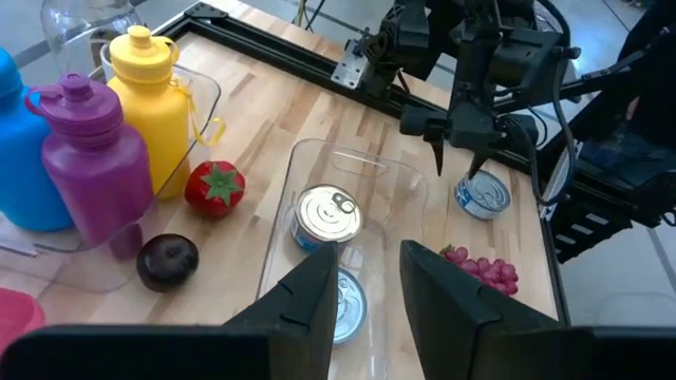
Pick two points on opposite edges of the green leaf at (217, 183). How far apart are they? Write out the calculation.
Real size ≈ 4.6 cm
Edge pixels: (200, 178), (241, 190)
Size in the image = √((241 - 200)² + (190 - 178)²) = 43 px
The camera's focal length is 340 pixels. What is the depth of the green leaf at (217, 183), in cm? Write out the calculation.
Depth = focal length · real size / size in the image = 340 · 4.6 / 43 = 36.4 cm
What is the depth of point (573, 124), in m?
0.618
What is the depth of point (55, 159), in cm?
25.7
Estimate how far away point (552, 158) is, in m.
0.646
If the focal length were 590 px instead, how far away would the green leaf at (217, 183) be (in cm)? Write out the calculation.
Depth = focal length · real size / size in the image = 590 · 4.6 / 43 = 63.1 cm
